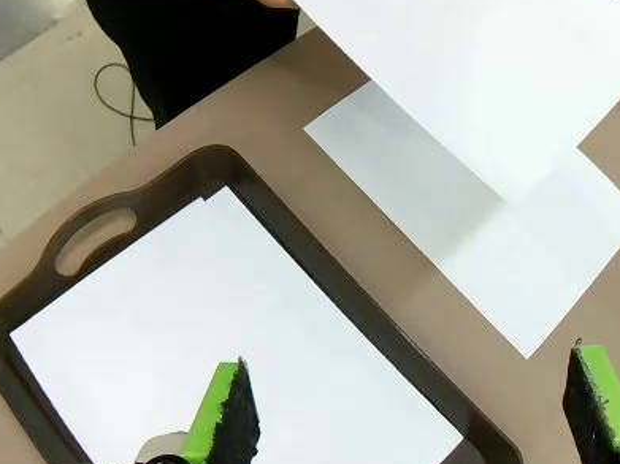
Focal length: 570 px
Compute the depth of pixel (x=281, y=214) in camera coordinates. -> 491 mm.
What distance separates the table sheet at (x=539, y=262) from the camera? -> 505 mm.
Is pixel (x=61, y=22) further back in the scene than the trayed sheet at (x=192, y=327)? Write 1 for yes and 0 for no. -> 1
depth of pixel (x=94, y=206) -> 475 mm.
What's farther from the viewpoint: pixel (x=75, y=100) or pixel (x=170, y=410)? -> Pixel (x=75, y=100).
